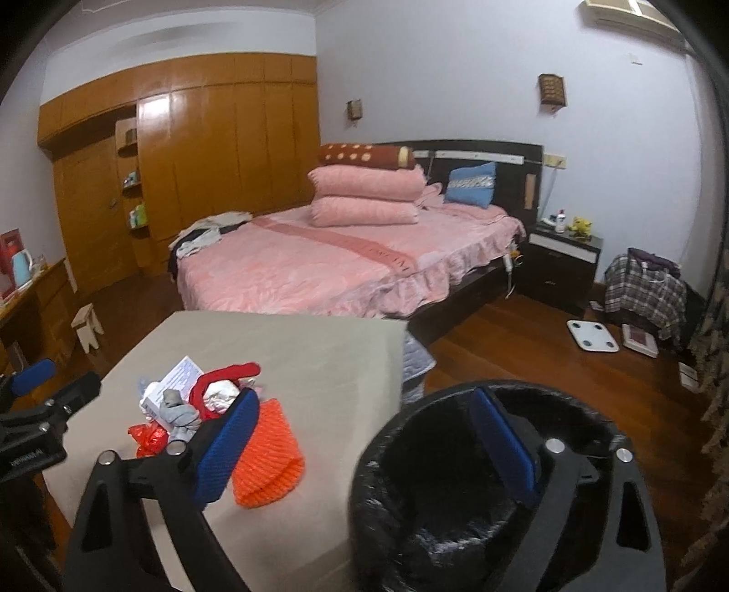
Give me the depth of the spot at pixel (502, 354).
118.6 centimetres

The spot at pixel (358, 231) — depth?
136.9 centimetres

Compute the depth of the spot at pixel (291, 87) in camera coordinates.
263.8 centimetres

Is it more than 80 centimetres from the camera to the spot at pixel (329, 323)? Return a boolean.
False

